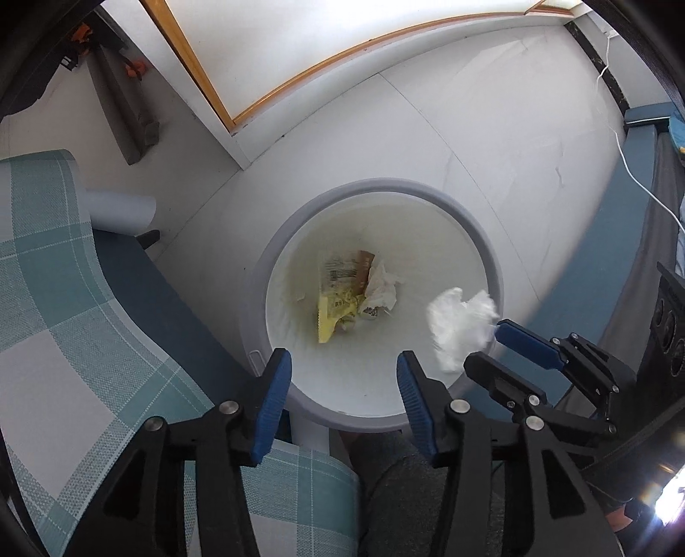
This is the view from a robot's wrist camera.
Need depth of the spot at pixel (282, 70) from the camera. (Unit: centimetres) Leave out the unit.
17.8
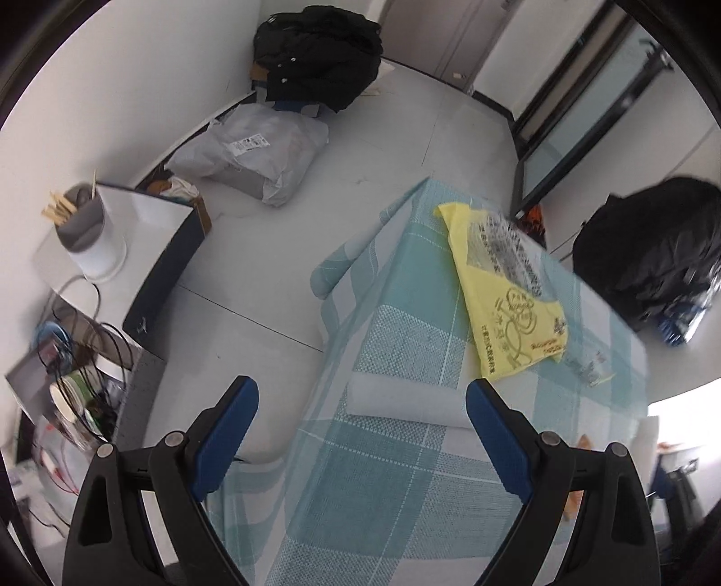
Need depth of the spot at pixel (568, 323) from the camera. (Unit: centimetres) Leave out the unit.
20.9
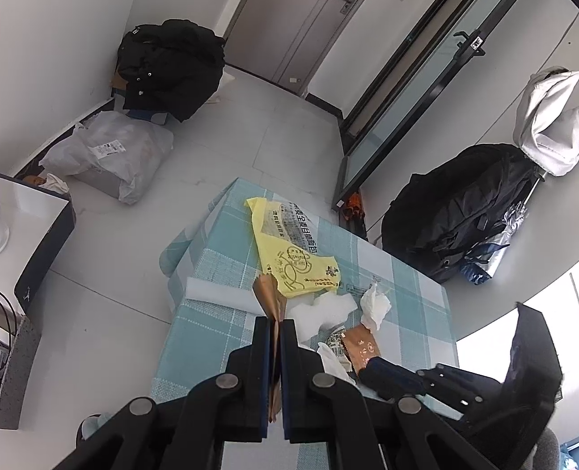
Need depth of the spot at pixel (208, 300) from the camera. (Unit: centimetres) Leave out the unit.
23.9
